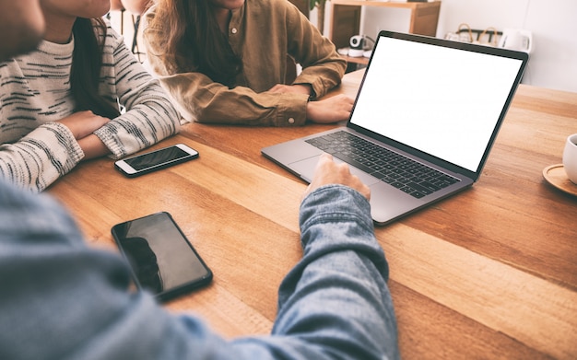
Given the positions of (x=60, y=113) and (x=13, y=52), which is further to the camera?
(x=60, y=113)

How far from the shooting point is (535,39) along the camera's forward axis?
8.51 ft

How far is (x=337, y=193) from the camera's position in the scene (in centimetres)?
56

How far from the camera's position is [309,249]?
1.61 ft

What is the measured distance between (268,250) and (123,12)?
215cm

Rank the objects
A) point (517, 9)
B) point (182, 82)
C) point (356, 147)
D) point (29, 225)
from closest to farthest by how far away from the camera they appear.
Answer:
point (29, 225), point (356, 147), point (182, 82), point (517, 9)

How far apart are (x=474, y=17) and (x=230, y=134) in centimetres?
251

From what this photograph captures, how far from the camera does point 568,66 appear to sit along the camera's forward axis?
8.39 ft

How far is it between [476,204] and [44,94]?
3.19 feet

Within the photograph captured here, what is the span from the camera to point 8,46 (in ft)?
1.12

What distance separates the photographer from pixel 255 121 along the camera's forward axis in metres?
1.05

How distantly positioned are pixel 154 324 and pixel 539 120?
113 centimetres

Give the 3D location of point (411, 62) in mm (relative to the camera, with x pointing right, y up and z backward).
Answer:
(275, 264, -872)

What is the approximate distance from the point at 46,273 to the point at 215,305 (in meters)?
0.29

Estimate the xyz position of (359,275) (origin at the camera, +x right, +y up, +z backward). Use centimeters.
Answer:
(8, -10, -42)

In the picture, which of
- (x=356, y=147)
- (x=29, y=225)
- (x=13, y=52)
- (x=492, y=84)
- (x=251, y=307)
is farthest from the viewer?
(x=356, y=147)

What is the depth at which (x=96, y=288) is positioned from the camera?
22cm

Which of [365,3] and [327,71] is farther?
[365,3]

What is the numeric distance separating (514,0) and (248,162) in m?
2.61

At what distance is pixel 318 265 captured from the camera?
0.43 meters

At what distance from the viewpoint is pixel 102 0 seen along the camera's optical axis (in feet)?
2.92

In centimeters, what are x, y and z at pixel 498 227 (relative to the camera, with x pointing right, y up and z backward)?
(33, -8, -62)

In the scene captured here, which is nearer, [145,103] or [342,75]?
[145,103]
